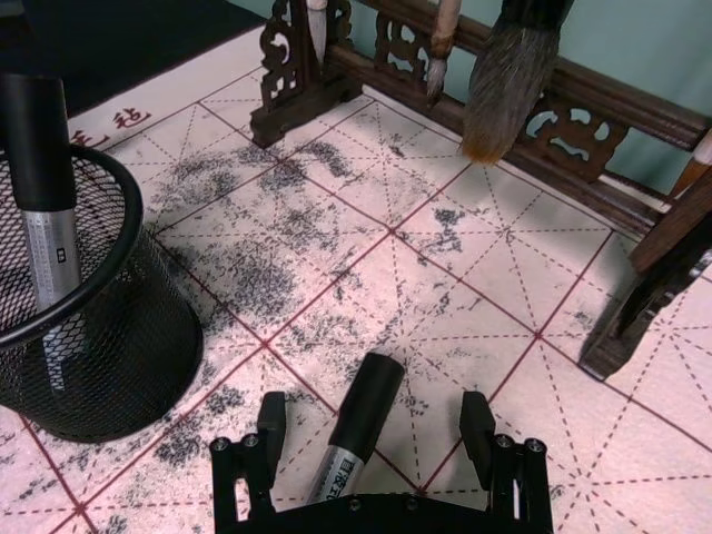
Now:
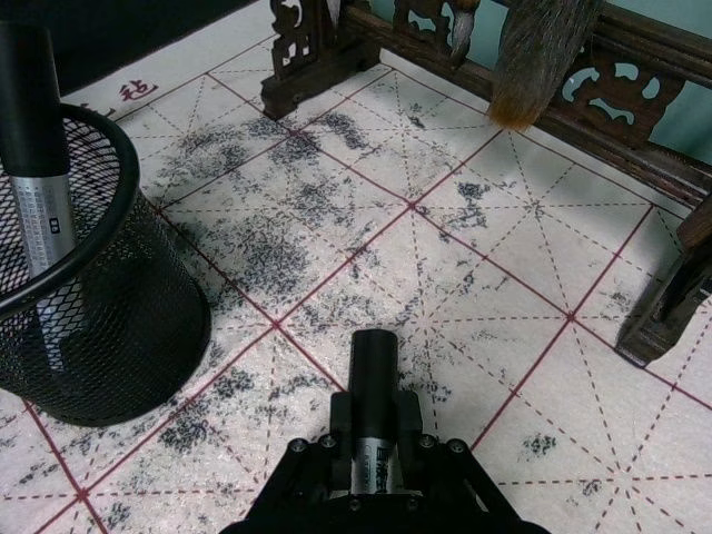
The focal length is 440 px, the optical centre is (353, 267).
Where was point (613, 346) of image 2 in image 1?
[576, 362]
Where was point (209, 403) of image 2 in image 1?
[202, 419]
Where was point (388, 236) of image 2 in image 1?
[370, 260]
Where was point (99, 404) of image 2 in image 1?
[98, 421]
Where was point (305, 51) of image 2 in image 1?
[292, 85]
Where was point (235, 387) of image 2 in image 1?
[226, 404]
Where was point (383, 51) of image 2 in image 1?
[365, 86]
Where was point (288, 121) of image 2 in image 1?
[276, 149]
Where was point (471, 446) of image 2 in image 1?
[446, 456]
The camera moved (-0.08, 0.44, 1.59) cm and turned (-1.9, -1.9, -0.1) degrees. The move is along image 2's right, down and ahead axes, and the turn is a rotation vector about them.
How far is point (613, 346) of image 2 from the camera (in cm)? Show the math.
Match in image 1: (576, 362)
Lens distortion: small
With the camera's turn undone = (576, 362) rotated by (1.9, 1.9, 0.1) degrees = (593, 349)
Parallax in x = 593 − 613 = -20 px
Pixels from centre = 593 − 353 = 240 px
Depth = (focal length × move right − pixels from centre × move ahead) / parallax = (440 × (-0.08) − 240 × 1.59) / (-20) = (-35.2 − 381.6) / (-20) = -416.8 / (-20) = 20.8 cm
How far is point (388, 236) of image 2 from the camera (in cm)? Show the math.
Match in image 1: (370, 260)
Lens distortion: small
With the camera's turn undone = (370, 260) rotated by (1.9, 1.9, 0.1) degrees = (385, 245)
Parallax in y = 245 − 236 = 9 px, too small to triangulate
Depth ≈ 23.6 cm
